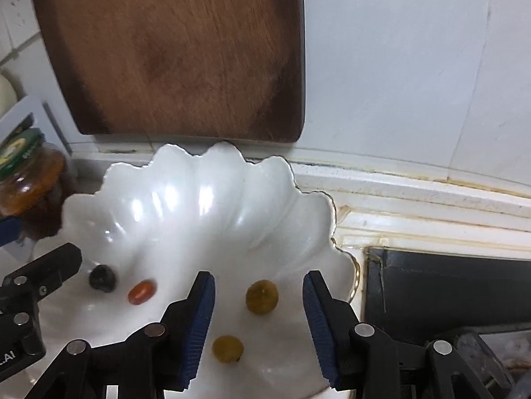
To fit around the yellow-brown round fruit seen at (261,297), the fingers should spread 1.0 inches.
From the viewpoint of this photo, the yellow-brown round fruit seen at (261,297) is 7.9 inches away.
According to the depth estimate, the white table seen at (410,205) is 10.2 inches from the camera.
